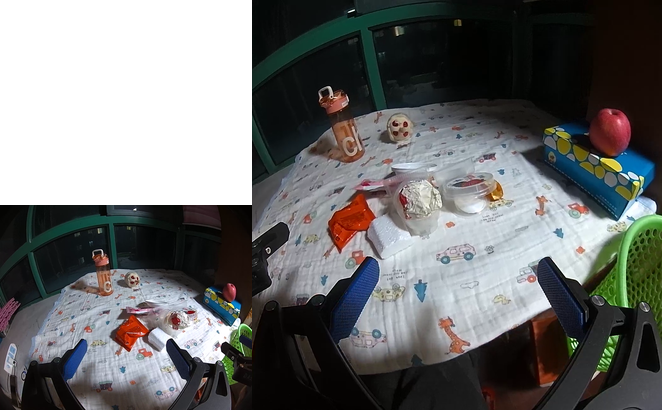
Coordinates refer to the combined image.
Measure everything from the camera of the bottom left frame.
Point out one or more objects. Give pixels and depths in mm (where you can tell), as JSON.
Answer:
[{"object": "green mesh basket", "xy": [236, 347]}, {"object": "white foam block", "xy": [156, 340], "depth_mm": 251}, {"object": "orange snack packet", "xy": [131, 331], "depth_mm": 277}, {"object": "small skull-like toy", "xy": [132, 280], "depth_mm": 500}, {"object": "orange water bottle", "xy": [103, 276]}, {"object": "pink wrapper", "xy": [138, 310], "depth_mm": 325}]

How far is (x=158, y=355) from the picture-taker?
236 millimetres

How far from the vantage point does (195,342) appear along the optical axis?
245 millimetres

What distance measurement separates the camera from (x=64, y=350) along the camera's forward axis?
259 mm

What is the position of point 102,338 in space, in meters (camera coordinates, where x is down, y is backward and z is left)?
(0.083, -0.296, 0.072)

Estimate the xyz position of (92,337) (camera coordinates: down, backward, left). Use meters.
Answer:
(0.083, -0.300, 0.108)

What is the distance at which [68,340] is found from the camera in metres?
0.287

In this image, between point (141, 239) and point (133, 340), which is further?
point (141, 239)

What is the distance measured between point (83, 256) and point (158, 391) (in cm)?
77.5

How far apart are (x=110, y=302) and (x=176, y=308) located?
29.3cm

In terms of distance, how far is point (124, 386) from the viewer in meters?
0.179

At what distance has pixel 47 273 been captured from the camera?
0.504 metres

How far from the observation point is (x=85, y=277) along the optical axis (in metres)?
0.619

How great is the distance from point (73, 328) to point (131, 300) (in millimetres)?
276

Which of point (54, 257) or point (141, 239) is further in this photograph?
point (141, 239)

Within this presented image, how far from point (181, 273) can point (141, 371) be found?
32.37 inches

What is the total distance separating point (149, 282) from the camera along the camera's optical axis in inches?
22.85

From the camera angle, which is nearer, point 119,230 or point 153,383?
point 153,383
